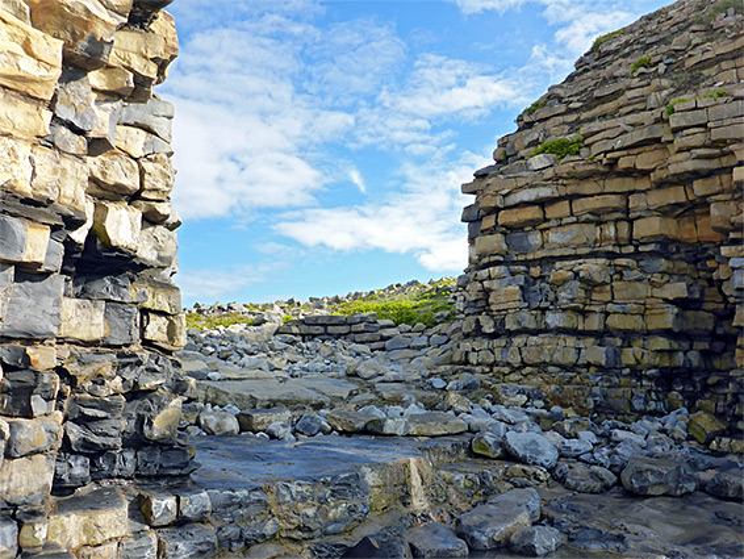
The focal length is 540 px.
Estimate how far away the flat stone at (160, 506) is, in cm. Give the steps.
Edges: (139, 507), (177, 507)
Actual size ≈ 29.4 cm
Size in the image = 177 − 139 = 38 px
Depth = focal length × actual size ÷ size in the image = 540 × 29.4 ÷ 38 = 417.8 cm
